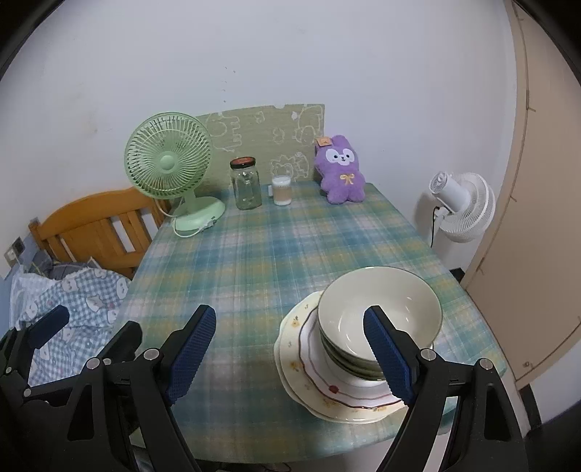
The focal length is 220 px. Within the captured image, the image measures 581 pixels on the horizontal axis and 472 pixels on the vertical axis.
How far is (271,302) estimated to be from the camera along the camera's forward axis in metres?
0.376

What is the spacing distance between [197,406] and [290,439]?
5.20 inches

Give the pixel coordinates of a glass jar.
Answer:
(247, 184)

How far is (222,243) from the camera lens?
0.514 m

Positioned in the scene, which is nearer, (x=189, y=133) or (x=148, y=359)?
(x=148, y=359)

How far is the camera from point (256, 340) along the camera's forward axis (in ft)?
1.050

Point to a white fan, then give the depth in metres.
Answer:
(461, 207), 0.630 metres

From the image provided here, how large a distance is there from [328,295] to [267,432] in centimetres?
19.4

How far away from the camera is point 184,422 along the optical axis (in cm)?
21.1

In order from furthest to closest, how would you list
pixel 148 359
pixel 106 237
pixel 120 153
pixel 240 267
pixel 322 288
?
pixel 106 237
pixel 120 153
pixel 240 267
pixel 322 288
pixel 148 359

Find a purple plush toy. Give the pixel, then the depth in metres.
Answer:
(340, 174), 0.604 metres

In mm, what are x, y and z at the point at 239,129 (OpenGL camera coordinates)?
(-151, 367, -606)

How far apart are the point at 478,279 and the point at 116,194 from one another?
1927 mm

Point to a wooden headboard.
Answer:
(94,225)

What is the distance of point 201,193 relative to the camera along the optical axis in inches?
28.35

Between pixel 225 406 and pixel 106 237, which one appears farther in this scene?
pixel 106 237

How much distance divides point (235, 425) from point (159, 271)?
37.0 cm

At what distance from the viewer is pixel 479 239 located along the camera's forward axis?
1011 mm

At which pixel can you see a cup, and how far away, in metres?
[281, 190], 0.609 metres

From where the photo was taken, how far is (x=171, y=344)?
0.252ft

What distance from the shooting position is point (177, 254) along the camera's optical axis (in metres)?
0.491

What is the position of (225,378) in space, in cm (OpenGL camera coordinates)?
(-9.0, -18.3, -27.1)

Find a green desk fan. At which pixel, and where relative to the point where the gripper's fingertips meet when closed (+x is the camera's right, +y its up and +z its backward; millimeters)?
[170,171], offset (-262, 208, -294)
